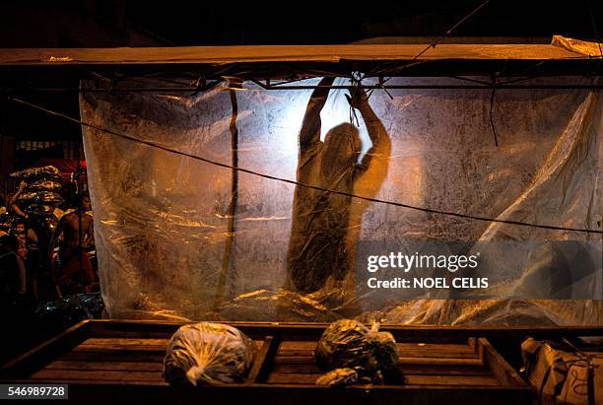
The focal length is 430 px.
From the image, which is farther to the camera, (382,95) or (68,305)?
(68,305)

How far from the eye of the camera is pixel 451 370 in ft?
11.9

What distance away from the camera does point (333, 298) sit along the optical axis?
484 centimetres

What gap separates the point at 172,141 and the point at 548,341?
14.5 ft

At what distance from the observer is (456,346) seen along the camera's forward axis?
13.8 ft

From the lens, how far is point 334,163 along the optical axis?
4.86 m

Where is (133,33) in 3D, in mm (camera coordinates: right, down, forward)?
(-7697, -7765, 19688)

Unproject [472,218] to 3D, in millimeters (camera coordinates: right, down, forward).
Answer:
(1817, 168, 4566)

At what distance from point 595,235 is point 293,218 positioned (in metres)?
3.30

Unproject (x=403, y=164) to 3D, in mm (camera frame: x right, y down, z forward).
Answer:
(1145, -431, 4824)

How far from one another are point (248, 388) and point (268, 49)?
3.54 metres

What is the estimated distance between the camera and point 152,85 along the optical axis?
192 inches

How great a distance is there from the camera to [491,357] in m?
3.59

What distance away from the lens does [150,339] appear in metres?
4.44

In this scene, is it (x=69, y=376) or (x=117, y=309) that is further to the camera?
(x=117, y=309)

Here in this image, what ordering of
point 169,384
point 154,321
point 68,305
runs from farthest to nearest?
1. point 68,305
2. point 154,321
3. point 169,384

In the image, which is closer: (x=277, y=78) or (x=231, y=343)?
(x=231, y=343)

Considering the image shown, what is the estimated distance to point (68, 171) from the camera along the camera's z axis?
1463 cm

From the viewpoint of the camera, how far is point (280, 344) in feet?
14.0

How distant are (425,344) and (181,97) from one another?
3781mm

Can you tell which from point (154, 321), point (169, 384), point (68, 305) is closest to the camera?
point (169, 384)

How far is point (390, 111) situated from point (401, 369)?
2720 mm

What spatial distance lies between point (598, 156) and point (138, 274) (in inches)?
206
